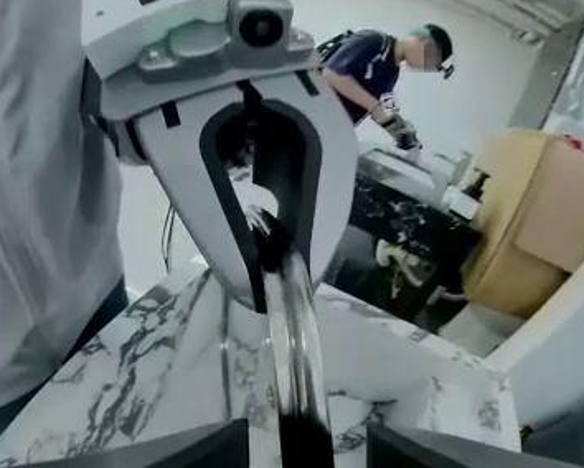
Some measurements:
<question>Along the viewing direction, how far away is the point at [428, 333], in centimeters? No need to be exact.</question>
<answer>29 cm</answer>
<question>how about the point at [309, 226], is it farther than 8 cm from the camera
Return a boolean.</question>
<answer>true</answer>
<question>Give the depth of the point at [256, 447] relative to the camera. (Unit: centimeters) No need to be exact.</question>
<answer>26 cm</answer>
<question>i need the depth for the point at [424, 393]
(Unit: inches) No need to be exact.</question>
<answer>10 in</answer>
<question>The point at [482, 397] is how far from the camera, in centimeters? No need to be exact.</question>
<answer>24 cm</answer>
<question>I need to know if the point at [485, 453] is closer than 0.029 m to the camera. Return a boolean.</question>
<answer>false</answer>
